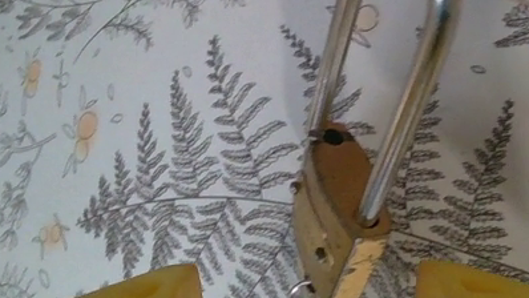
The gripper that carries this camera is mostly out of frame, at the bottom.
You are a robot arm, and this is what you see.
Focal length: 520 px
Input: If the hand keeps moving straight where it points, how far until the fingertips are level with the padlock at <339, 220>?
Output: 0.9 centimeters
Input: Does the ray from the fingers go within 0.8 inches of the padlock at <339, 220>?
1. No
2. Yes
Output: 2.
